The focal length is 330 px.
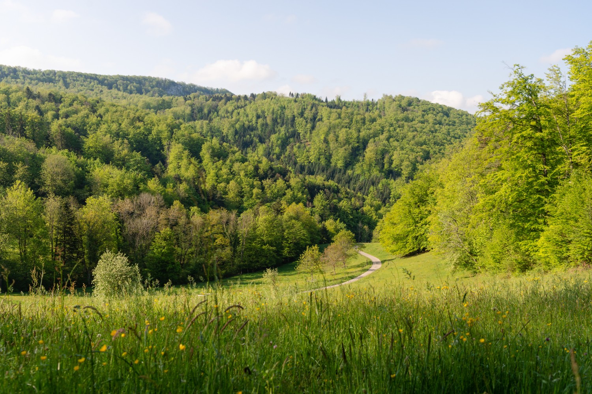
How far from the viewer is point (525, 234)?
22312 mm

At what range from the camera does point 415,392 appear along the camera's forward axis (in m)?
2.12

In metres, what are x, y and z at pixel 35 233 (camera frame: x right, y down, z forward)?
(-34.01, 4.77, 43.53)

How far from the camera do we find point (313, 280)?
5.68m

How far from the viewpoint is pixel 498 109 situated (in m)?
21.0

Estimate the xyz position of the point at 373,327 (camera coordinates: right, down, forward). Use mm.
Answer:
(793, 1323, 3389)

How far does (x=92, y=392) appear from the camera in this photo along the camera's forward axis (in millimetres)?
1746

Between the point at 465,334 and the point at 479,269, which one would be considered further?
the point at 479,269

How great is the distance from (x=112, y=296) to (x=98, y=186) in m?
75.2

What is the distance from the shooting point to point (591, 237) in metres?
17.7

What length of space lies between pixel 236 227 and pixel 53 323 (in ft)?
186

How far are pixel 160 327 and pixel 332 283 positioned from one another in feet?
13.3

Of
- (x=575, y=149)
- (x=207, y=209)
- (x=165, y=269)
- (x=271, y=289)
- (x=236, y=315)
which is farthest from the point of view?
(x=165, y=269)

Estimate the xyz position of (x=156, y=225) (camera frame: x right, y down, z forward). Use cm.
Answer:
(-2330, 476, 5547)

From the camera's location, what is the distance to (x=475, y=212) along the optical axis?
27.8m

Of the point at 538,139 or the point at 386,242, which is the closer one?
the point at 538,139

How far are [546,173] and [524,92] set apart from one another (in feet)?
17.2

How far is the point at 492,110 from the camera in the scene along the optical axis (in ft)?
69.5

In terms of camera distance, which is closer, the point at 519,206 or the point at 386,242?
the point at 519,206

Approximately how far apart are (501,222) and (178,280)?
45701 mm

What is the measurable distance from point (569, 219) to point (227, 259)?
169ft

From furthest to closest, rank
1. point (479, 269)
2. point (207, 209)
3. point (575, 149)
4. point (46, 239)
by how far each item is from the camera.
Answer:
point (46, 239), point (479, 269), point (575, 149), point (207, 209)

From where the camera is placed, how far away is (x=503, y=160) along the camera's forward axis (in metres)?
21.7
